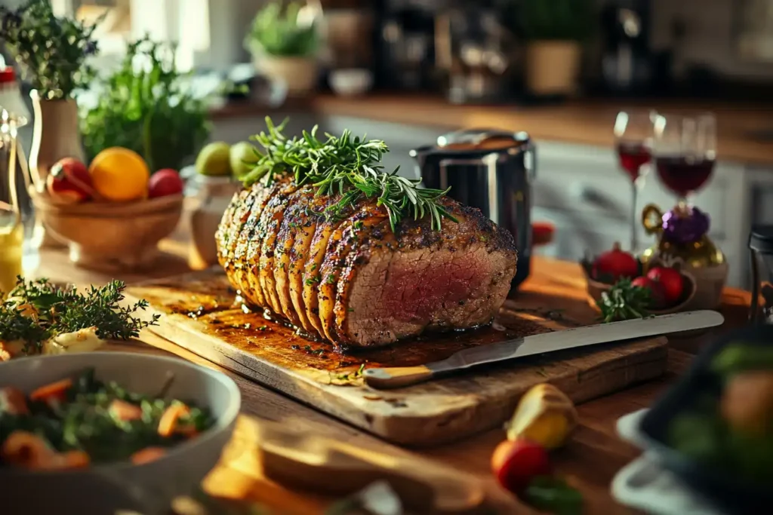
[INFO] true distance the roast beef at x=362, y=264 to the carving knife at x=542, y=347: 156 mm
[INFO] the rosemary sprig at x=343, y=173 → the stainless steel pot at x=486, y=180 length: 155 mm
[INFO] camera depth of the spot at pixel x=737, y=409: 864 mm
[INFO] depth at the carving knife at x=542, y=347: 1126 mm
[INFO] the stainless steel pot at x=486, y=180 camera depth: 1314 mm
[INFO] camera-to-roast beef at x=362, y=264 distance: 1152 mm
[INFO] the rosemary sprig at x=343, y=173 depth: 1225 mm
